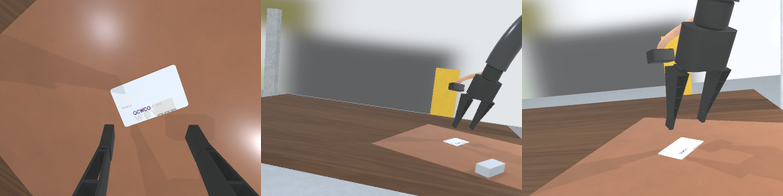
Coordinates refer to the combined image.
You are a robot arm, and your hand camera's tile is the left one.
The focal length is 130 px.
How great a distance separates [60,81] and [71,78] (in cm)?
1.7

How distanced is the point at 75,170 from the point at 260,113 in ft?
0.841

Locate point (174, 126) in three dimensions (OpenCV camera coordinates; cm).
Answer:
(5.7, 3.7, 17.0)

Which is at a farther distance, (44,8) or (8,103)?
(8,103)

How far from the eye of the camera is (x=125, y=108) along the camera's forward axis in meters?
0.171

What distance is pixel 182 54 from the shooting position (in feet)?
0.505

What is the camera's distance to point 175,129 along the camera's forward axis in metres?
0.170

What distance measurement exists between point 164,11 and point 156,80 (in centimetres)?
7.8

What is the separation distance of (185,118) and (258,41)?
11.6 centimetres

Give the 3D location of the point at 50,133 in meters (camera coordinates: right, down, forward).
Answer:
(-0.115, 0.050, 0.188)

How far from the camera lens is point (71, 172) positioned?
19.7 centimetres

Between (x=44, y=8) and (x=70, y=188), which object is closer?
(x=44, y=8)

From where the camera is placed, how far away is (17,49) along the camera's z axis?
17.2cm

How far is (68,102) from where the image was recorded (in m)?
0.178

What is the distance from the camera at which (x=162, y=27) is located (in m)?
0.151

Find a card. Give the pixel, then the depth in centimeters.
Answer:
(150,96), 16.5 centimeters

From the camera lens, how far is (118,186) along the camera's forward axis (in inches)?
7.60
